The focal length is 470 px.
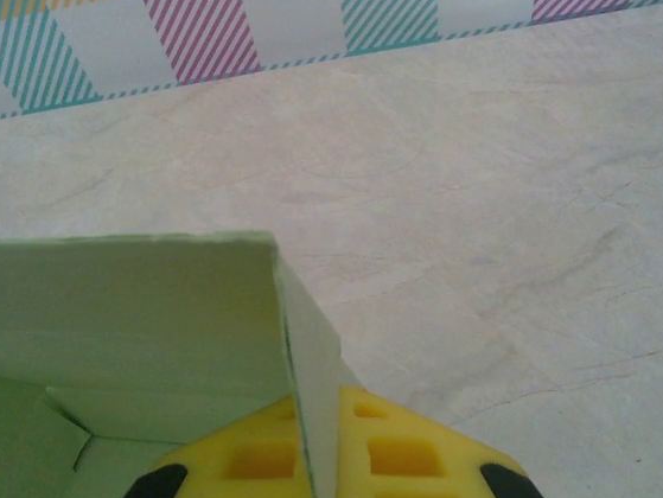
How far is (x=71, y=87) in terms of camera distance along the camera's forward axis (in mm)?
467

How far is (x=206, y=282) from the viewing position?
0.250ft

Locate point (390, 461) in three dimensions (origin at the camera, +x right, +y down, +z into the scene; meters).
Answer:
(0.009, 0.033, 0.073)

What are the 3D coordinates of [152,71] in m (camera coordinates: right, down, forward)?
(-0.180, -0.178, 0.459)

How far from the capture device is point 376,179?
30.8 centimetres

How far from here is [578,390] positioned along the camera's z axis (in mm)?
200

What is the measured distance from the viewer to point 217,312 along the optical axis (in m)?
0.087

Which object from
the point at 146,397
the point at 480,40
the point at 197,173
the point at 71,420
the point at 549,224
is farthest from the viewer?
the point at 480,40

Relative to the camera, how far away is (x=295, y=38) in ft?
1.443

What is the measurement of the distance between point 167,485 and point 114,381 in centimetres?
10.6

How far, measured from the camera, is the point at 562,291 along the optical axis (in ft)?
0.762

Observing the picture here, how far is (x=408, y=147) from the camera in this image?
1.064 ft

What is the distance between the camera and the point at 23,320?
10.6 cm

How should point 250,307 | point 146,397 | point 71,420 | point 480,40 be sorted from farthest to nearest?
point 480,40 > point 71,420 > point 146,397 > point 250,307

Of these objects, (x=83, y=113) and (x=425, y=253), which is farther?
(x=83, y=113)

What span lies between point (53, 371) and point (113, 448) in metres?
0.087

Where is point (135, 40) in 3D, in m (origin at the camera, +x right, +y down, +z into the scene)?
(-0.187, -0.199, 0.435)

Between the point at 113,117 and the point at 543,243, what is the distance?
0.376m

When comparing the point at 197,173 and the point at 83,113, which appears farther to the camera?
the point at 83,113

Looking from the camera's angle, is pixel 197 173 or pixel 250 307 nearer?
pixel 250 307

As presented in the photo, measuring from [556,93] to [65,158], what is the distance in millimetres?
395

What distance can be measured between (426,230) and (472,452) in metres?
0.212

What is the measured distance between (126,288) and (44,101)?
50.1cm
